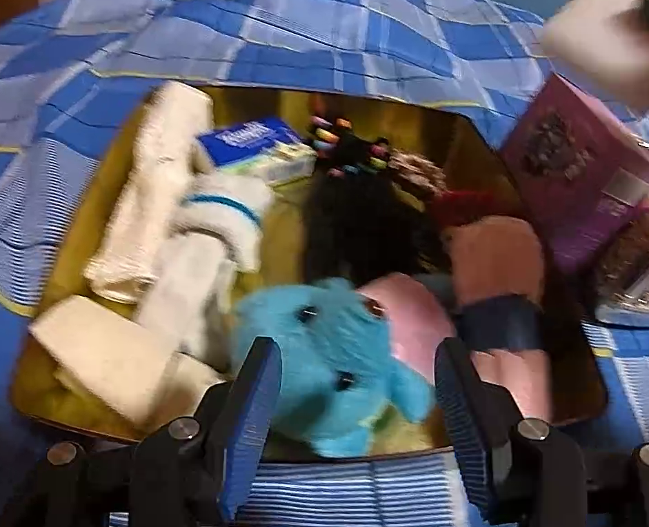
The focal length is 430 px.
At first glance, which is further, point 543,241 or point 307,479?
point 543,241

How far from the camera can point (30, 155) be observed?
29.4 centimetres

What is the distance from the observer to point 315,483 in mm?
178

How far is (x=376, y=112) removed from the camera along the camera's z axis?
0.338 m

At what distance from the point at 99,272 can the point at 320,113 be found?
219 mm

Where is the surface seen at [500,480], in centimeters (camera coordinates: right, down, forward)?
(3.2, 4.2, 6.7)

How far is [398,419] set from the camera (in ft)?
0.617

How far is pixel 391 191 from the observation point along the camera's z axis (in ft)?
0.957

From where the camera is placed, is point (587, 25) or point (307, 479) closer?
point (587, 25)

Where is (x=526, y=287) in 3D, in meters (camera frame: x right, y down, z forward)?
(0.103, 0.014, 0.200)

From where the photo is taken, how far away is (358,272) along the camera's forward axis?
0.247 m

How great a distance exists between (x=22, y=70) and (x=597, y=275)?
0.652 meters

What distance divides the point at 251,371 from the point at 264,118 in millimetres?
251

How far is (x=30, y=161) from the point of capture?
0.291 metres

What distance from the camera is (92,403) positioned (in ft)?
0.538

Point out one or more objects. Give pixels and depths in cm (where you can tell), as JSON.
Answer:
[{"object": "blue plush toy", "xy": [332, 360], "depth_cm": 16.0}, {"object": "tissue pack", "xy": [256, 152], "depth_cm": 28.3}, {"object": "folded cream cloth", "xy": [112, 360], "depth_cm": 16.6}, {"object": "purple box", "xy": [581, 173], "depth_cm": 21.8}, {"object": "blue band", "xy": [227, 203]}, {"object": "tray", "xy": [586, 394], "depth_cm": 17.9}]

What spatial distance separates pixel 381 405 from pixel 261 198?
0.133 meters

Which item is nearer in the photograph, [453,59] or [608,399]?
[608,399]
